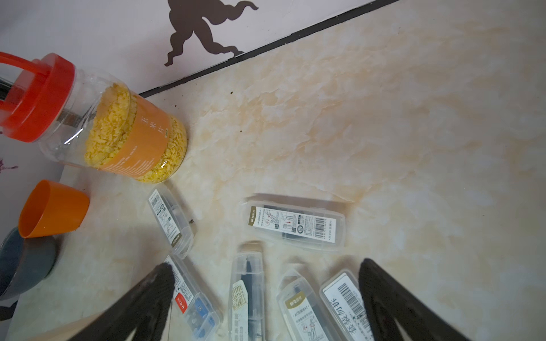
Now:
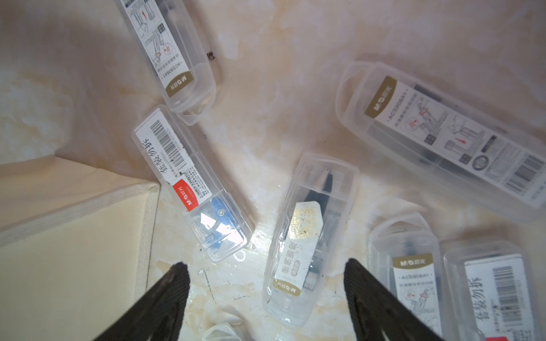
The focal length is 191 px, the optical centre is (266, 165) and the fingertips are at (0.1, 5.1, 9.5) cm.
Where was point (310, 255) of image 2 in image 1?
[247, 319]
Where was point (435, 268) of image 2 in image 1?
[309, 300]
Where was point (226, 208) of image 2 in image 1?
[202, 304]
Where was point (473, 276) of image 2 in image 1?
[331, 298]
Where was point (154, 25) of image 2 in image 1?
[167, 218]
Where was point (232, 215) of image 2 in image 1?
[206, 308]
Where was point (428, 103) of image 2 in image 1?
[269, 211]
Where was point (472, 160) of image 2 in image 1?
[296, 229]
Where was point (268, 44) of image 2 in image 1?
[213, 208]
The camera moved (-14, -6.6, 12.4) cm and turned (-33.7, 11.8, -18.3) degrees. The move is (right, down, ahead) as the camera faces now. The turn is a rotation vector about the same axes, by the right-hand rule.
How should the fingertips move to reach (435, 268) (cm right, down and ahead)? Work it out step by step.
Same point in image 1: (309, 300)
Lens distortion: small
Corrected for the turn = (309, 300) rotated by (33.7, -11.8, 18.3) degrees = (245, 170)
Disparity in x = 245 - 435 = -190 px
Pixels from centre = 245 - 266 = -21 px
Depth = (focal length · move right - pixels from centre · move ahead) / disparity = (191 · (-14) - (-21) · 12.4) / (-190) = (-2674 - (-260.4)) / (-190) = -2413.6 / (-190) = 12.7 cm
Right of the camera ≈ 11.2 cm
Down from the camera ≈ 6.4 cm
Offset = (right, down, depth) - fingertips = (11.2, 6.4, 12.7) - (0.1, 5.1, 9.5) = (11.1, 1.3, 3.2) cm
Between the fingers? no
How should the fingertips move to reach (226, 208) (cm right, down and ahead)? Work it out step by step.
Same point in image 1: (202, 304)
Lens distortion: small
Corrected for the turn = (202, 304) rotated by (33.7, -11.8, 18.3) degrees = (149, 151)
Disparity in x = 149 - 226 = -77 px
Pixels from centre = 149 - 266 = -117 px
Depth = (focal length · move right - pixels from centre · move ahead) / disparity = (191 · (-14) - (-117) · 12.4) / (-77) = (-2674 - (-1450.8)) / (-77) = -1223.2 / (-77) = 15.9 cm
Right of the camera ≈ -3.3 cm
Down from the camera ≈ 3.3 cm
Offset = (right, down, depth) - fingertips = (-3.3, 3.3, 15.9) - (0.1, 5.1, 9.5) = (-3.4, -1.8, 6.4) cm
Between the fingers? no
